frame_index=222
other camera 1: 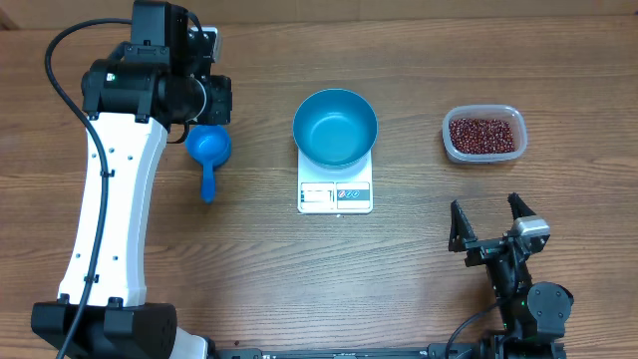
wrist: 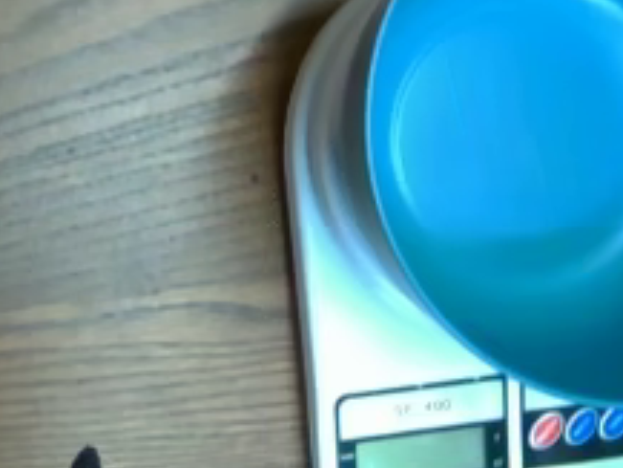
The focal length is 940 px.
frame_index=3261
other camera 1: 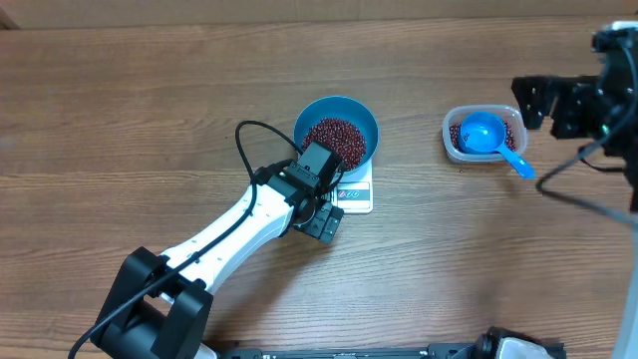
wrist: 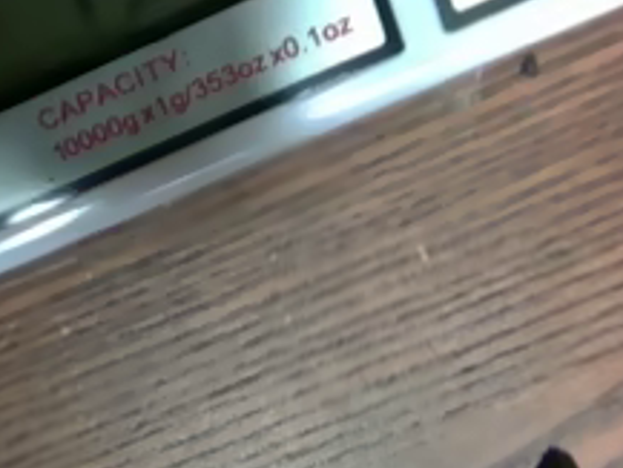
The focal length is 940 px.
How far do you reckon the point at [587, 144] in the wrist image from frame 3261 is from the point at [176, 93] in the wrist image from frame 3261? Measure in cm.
6.4 centimetres
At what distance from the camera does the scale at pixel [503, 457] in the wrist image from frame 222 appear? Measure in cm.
38.8 centimetres
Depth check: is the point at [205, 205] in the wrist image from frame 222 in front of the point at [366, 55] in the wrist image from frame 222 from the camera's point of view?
no
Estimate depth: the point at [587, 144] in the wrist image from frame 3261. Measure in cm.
14.8 centimetres
